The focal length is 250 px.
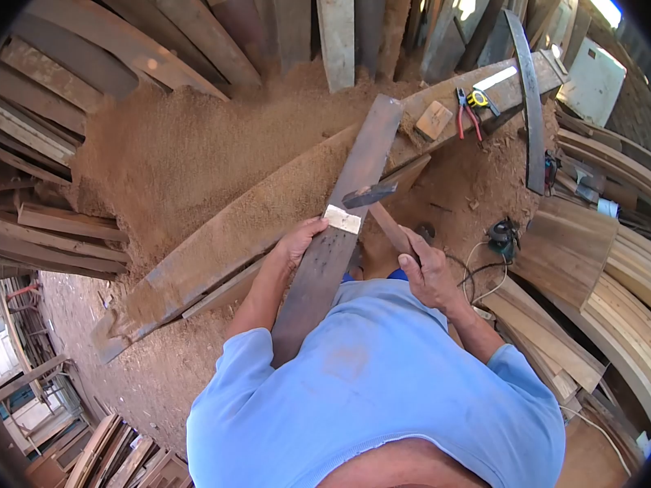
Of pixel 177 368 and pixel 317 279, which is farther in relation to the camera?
pixel 177 368

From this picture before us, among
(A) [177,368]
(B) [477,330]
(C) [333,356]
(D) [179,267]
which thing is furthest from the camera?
(A) [177,368]

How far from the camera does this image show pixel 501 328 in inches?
49.03

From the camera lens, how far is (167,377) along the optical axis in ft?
5.293

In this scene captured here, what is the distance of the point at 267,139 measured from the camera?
0.972 meters

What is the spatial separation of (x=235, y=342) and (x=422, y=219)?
1179 mm

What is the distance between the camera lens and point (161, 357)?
63.42 inches

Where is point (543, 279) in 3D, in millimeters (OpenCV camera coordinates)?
(1154, 173, 937)

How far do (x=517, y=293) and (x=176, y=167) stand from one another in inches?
68.95

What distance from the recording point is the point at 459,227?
1261 mm

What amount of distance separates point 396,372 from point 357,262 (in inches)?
42.12

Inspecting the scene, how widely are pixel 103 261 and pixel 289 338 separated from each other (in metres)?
1.611

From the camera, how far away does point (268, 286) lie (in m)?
0.460

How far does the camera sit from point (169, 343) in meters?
1.581

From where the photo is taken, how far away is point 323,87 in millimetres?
962

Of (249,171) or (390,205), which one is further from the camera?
(390,205)

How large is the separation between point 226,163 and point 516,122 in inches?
68.09

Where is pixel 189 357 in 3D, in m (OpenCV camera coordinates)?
(-1.035, 0.852, 1.562)

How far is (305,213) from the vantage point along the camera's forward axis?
70.2 centimetres

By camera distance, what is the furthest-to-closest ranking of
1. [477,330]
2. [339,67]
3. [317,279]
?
[339,67]
[317,279]
[477,330]

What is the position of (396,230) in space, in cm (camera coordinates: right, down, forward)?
(10.8, -2.2, 37.3)

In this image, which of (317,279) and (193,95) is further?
(193,95)

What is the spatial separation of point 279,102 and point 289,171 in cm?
53.6
